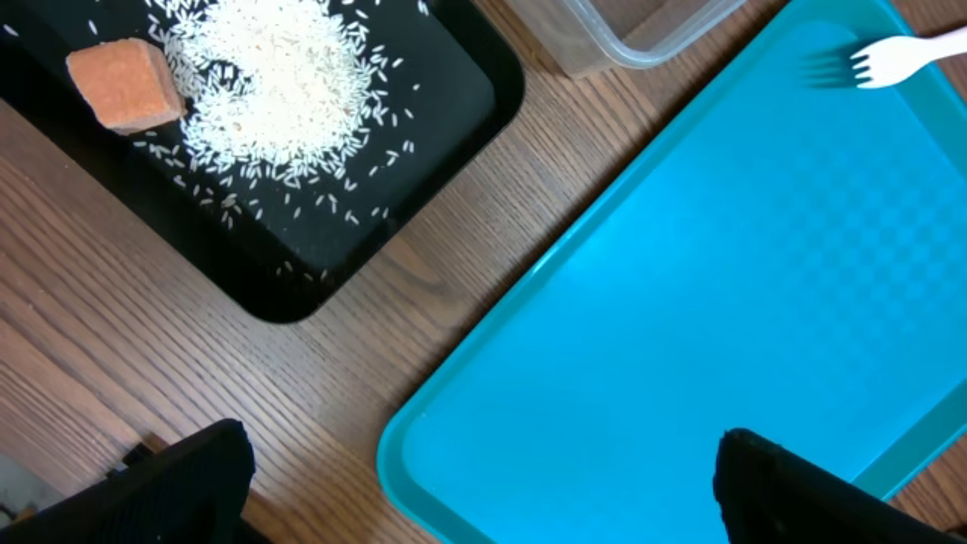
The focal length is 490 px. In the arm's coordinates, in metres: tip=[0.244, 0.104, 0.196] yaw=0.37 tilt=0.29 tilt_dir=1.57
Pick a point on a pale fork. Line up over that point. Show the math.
Pale fork: at (898, 55)
Spot straight below the gripper: (446, 267)
Gap right in the picture ≈ 0.250 m
Gap up in the picture ≈ 0.123 m
Picture right, in the arm's axes = (cos(yaw), sin(yaw)) = (cos(0.37), sin(0.37)) = (0.932, 0.362)
Picture up, in the arm's axes = (-sin(yaw), cos(yaw)) = (-0.362, 0.932)
Move = gap right * picture right + gap up * picture up = 0.250 * (0.932, 0.362) + 0.123 * (-0.362, 0.932) = (0.188, 0.205) m
New position = tip + move = (0.244, 0.104) + (0.188, 0.205) = (0.432, 0.309) m
Length of the move = sqrt(0.188^2 + 0.205^2) = 0.278 m
Lined up before moving (within 0.02 m)? 0.278 >= 0.02, so no
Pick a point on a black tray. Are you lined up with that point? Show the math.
Black tray: at (461, 62)
Spot straight below the gripper: (446, 267)
Gap right in the picture ≈ 0.008 m
Gap up in the picture ≈ 0.115 m
Picture right, in the arm's axes = (cos(yaw), sin(yaw)) = (cos(0.37), sin(0.37)) = (0.932, 0.362)
Picture up, in the arm's axes = (-sin(yaw), cos(yaw)) = (-0.362, 0.932)
Move = gap right * picture right + gap up * picture up = 0.008 * (0.932, 0.362) + 0.115 * (-0.362, 0.932) = (-0.034, 0.110) m
New position = tip + move = (0.244, 0.104) + (-0.034, 0.110) = (0.210, 0.214) m
Length of the move = sqrt((-0.034)^2 + 0.110^2) = 0.115 m
Lined up (within 0.02 m)? 0.115 >= 0.02, so no
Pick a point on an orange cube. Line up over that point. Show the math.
Orange cube: at (118, 70)
Spot straight below the gripper: (446, 267)
Gap right in the picture ≈ -0.158 m
Gap up in the picture ≈ 0.101 m
Picture right, in the arm's axes = (cos(yaw), sin(yaw)) = (cos(0.37), sin(0.37)) = (0.932, 0.362)
Picture up, in the arm's axes = (-sin(yaw), cos(yaw)) = (-0.362, 0.932)
Move = gap right * picture right + gap up * picture up = -0.158 * (0.932, 0.362) + 0.101 * (-0.362, 0.932) = (-0.184, 0.037) m
New position = tip + move = (0.244, 0.104) + (-0.184, 0.037) = (0.060, 0.141) m
Length of the move = sqrt((-0.184)^2 + 0.037^2) = 0.188 m
Lined up before moving (within 0.02 m)? 0.188 >= 0.02, so no
